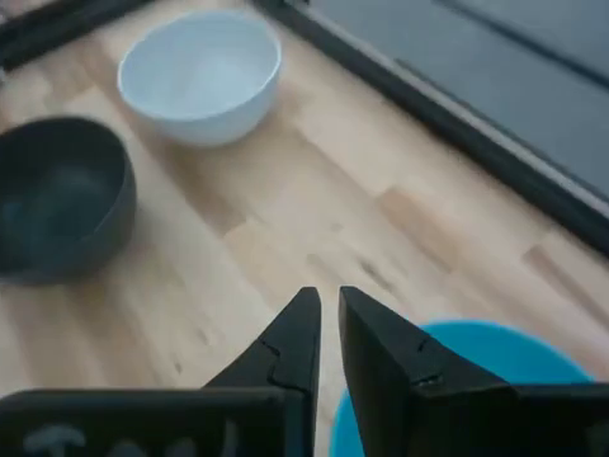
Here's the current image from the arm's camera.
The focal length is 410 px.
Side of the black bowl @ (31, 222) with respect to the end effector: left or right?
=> Should be left.
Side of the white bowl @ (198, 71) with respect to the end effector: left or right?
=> Should be left.
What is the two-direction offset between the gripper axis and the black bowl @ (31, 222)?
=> It's 23.7 cm left and 6.4 cm down in the gripper's frame.
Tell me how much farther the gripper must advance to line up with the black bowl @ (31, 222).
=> 24.2 cm ahead.
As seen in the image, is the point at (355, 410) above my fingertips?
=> No.
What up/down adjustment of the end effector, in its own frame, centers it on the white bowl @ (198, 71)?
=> The gripper should go 6.0 cm up.
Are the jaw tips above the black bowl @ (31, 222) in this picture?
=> No.
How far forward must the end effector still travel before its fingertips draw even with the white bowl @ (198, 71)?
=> 37.8 cm in the pointing direction.
